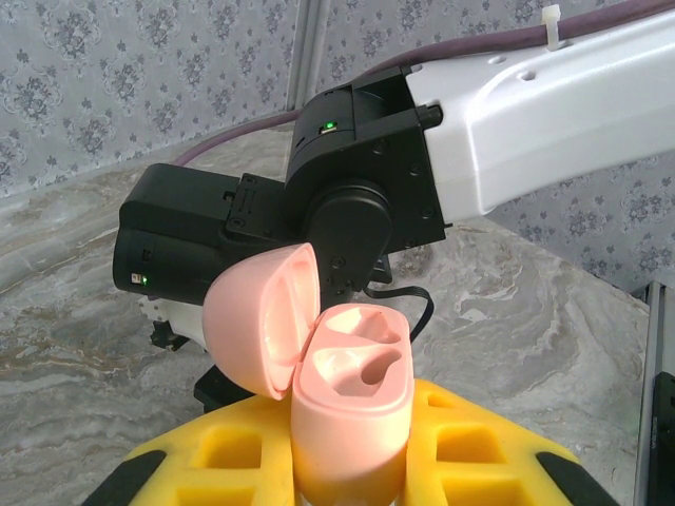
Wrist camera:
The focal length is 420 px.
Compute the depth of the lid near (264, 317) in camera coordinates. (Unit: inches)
2.4in
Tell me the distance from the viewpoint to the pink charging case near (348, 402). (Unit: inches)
2.4in
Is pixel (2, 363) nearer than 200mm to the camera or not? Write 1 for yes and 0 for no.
0
